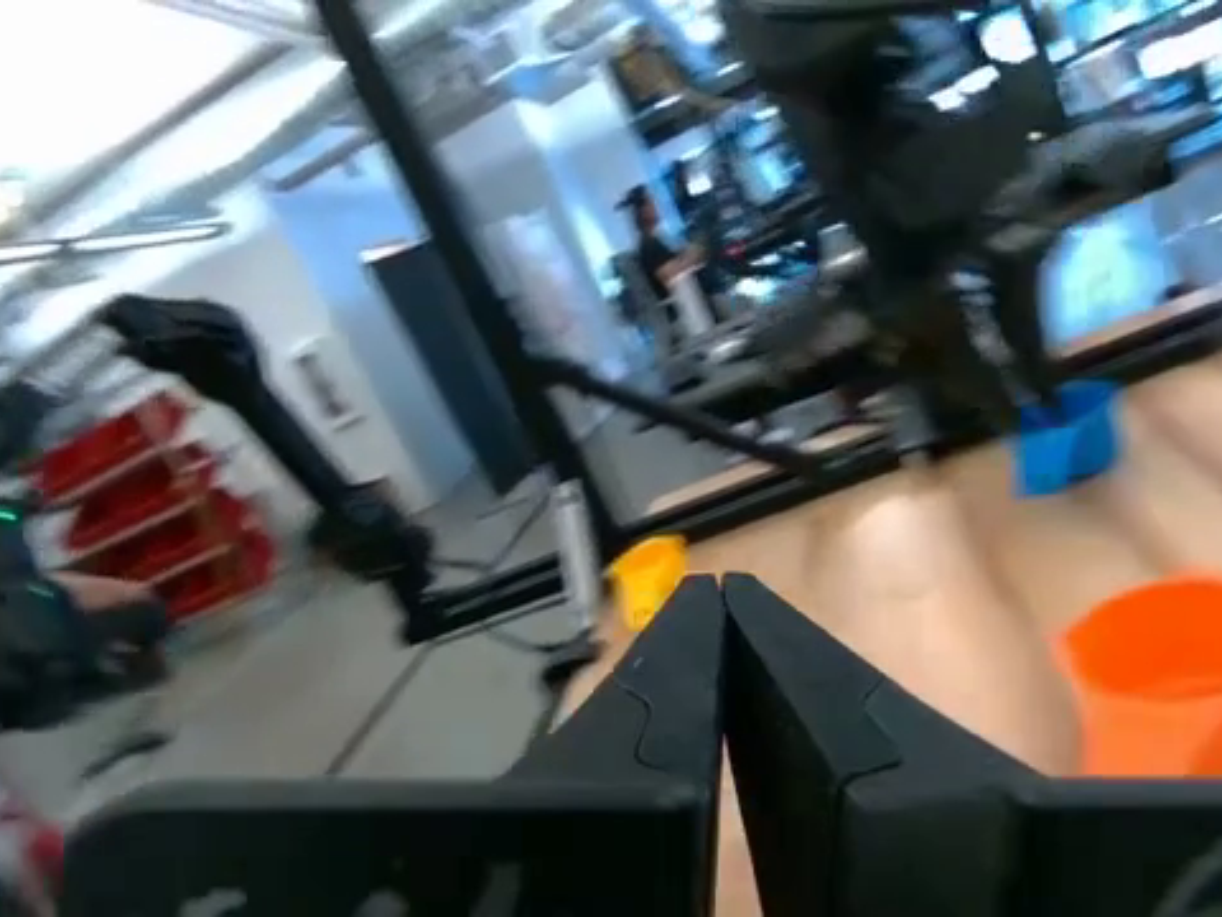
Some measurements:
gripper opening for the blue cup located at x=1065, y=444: 0.07 m
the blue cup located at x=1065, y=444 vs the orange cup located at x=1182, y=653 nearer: The orange cup
